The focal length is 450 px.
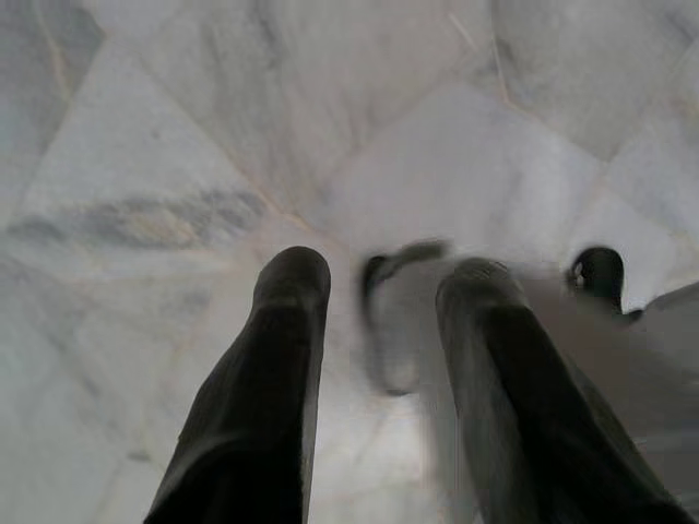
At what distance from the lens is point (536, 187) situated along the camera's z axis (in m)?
0.618

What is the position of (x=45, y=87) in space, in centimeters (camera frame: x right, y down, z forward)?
(-43.3, -24.3, 63.2)

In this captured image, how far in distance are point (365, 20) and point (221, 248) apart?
0.375m

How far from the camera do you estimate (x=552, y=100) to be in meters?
0.610

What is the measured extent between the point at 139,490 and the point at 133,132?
0.532 metres

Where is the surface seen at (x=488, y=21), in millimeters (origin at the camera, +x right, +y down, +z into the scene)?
(190, -326, 606)

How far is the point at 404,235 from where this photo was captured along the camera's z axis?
0.626m

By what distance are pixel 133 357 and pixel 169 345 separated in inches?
2.30

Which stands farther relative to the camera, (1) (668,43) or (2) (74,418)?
(2) (74,418)

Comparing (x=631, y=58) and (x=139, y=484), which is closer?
(x=631, y=58)

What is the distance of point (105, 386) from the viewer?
659mm

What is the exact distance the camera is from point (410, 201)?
2.043 ft

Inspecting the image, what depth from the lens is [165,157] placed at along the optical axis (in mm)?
629

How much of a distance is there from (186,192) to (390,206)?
0.948 feet

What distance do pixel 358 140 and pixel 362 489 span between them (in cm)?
50.7

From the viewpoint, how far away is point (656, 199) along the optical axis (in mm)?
616

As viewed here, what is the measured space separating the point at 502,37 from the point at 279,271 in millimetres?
641

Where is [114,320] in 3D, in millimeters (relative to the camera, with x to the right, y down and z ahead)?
(-346, 90, 650)

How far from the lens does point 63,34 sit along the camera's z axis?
625mm

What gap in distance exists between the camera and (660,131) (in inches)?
24.03
